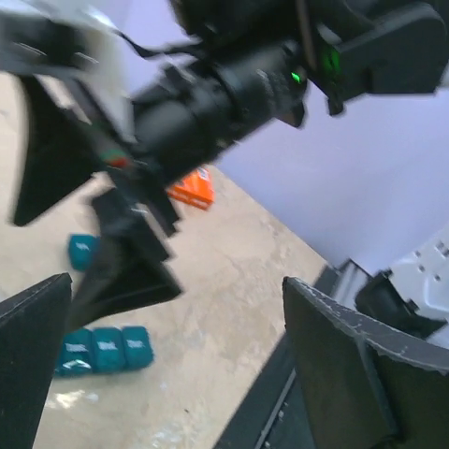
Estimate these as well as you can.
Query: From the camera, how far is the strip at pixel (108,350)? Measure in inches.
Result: 12.9 in
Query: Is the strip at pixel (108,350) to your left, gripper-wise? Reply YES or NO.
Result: YES
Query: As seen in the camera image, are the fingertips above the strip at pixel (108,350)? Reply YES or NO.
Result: YES
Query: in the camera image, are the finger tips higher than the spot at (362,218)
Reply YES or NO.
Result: NO
